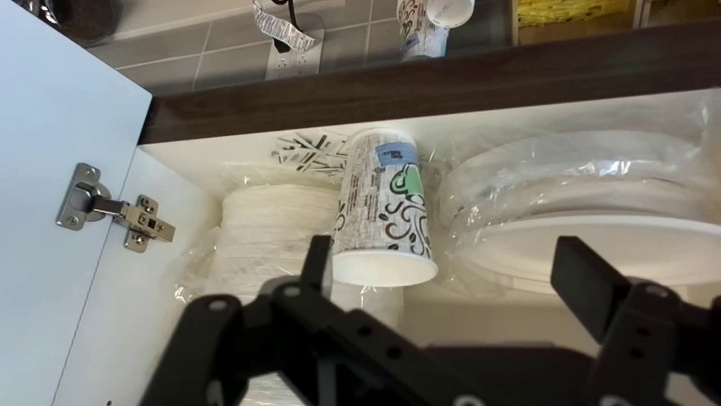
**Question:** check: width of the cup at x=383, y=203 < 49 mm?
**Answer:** no

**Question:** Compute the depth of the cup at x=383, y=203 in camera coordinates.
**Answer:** 30.3 cm or so.

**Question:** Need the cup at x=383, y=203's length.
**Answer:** That's around 12.8 cm.

